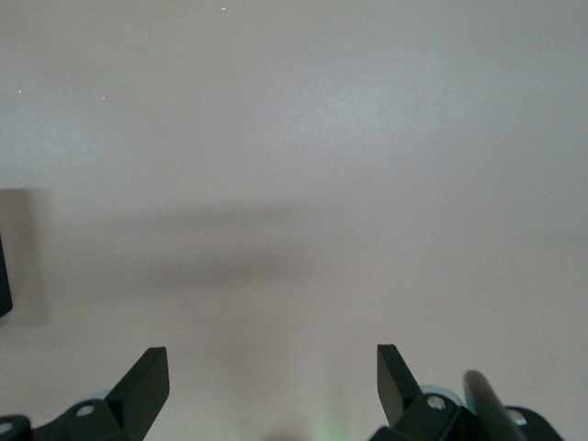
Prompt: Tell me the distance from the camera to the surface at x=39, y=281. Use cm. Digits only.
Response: 63.3

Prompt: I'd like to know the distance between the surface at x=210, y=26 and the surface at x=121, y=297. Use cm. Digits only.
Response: 48.2

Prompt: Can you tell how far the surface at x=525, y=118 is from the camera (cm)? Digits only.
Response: 55.6

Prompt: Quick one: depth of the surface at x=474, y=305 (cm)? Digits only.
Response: 61.8

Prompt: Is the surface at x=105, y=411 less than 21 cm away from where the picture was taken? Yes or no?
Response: Yes

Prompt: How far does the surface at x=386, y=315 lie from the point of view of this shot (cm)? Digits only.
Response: 62.6

